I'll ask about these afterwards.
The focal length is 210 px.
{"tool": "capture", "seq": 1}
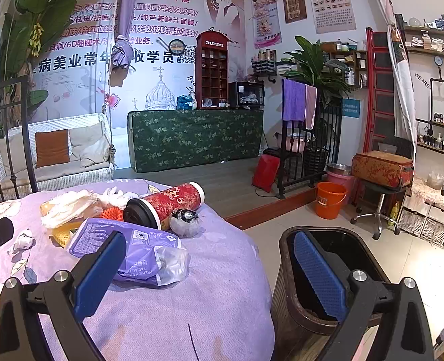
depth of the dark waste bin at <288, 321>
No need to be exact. 0.3 meters.
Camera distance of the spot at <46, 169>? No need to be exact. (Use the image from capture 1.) 1.3 meters.
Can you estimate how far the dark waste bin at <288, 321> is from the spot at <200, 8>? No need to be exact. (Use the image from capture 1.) 3.7 meters.
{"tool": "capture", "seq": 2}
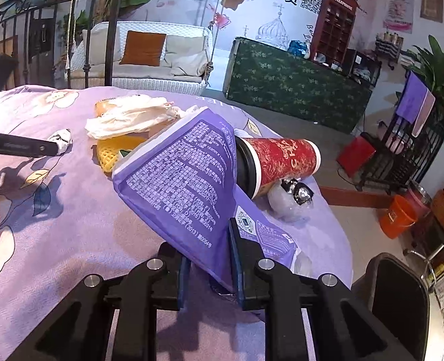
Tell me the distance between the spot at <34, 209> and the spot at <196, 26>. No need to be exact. 1.9 meters.
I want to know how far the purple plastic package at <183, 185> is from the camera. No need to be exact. 0.1 meters.
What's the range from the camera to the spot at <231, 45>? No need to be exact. 2.2 meters.
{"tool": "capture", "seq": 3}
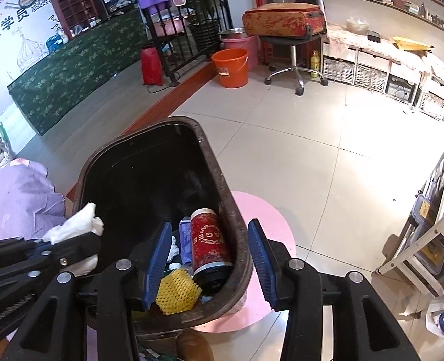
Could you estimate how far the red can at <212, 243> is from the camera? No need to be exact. 0.4 meters.
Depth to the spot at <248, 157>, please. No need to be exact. 1.0 meters.
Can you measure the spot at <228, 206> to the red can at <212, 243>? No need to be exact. 0.2 meters.
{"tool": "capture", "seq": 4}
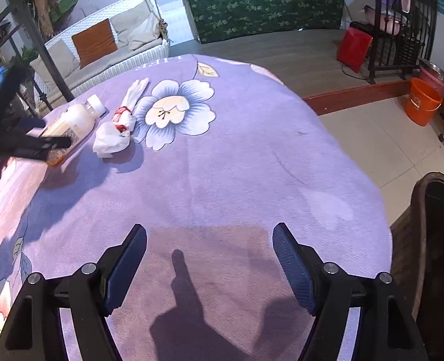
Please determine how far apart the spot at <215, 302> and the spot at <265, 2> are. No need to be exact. 2.4 meters.
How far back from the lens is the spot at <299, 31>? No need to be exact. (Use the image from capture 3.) 1.0 meters.
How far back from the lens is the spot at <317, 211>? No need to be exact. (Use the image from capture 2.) 0.3 meters.
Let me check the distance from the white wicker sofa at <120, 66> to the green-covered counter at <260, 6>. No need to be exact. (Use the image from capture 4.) 1.6 meters.
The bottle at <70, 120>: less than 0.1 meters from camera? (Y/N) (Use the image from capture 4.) N.
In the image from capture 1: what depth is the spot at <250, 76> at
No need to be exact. 3.1 meters.
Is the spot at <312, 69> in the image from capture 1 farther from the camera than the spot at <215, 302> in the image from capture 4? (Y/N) Y.
